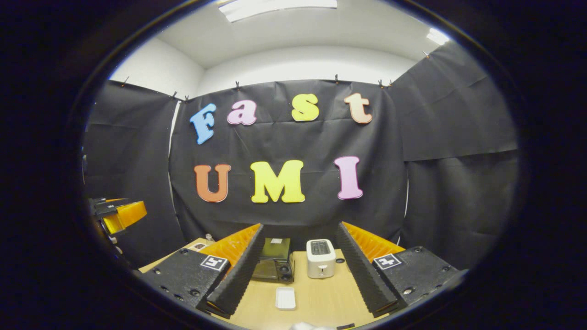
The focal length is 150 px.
Where along the depth axis is the surface at (274, 209), counting from the camera? Use cm. A rough figure will do. Roughly 91 cm
At which pixel can you see a white toaster, and how far away, in cm? (320, 258), 49 cm
How distant is the surface at (187, 173) from the surface at (377, 222)? Use cm. A rough figure will do. Roughly 146 cm
